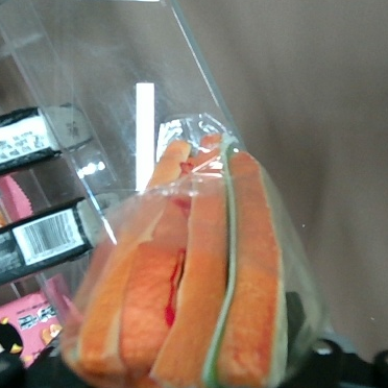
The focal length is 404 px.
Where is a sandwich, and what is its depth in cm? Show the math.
Pixel: (193, 272)
Edges: (85, 276), (282, 276)
Size in pixels = 282 - 85 = 197 px
Actual size ≈ 5.6 cm
Distance = focal length × actual size / size in pixels = 404 × 5.6 / 197 = 11.5 cm
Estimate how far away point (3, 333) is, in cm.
28.5
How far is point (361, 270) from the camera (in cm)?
34.2
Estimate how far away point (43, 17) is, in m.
0.322
